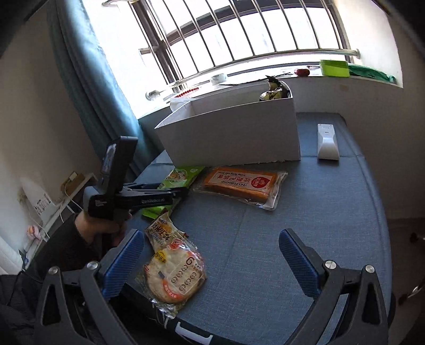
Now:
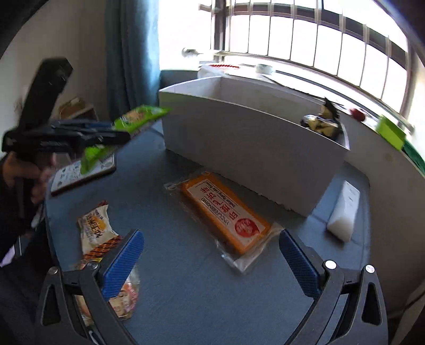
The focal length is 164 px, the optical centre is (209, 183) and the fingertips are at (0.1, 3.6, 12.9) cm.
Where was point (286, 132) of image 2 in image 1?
[250, 111]
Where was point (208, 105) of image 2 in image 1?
[195, 121]
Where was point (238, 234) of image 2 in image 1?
[256, 188]
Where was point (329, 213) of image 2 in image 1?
[315, 149]
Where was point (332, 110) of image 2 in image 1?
[275, 81]
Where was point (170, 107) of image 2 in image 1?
[169, 136]
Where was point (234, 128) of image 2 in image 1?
[218, 127]
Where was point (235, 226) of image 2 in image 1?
[252, 184]
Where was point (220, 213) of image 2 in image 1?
[238, 183]
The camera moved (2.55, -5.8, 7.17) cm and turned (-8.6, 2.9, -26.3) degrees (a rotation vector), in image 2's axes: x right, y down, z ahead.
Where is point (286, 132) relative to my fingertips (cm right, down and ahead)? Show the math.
Same point in image 1: (250, 111)
Lens distortion: too large to triangulate
Estimated depth ≈ 15.6 cm
Right of the camera ≈ 8.3 cm
Down from the camera ≈ -5.5 cm
From the fingertips = (right, down, depth) - fingertips = (8.3, -5.5, 15.6) - (0.1, 3.6, 12.9) = (8.2, -9.1, 2.7) cm
Would the fingertips close on that exact spot? no
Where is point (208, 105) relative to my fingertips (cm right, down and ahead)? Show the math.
Same point in image 1: (195, 121)
Lens distortion: too large to triangulate
Estimated depth ≈ 19.4 cm
Right of the camera ≈ -0.1 cm
Down from the camera ≈ -10.1 cm
From the fingertips = (right, down, depth) - fingertips = (-0.1, -10.1, 19.4) - (0.1, 3.6, 12.9) = (-0.2, -13.7, 6.5) cm
Would the fingertips close on that exact spot? no
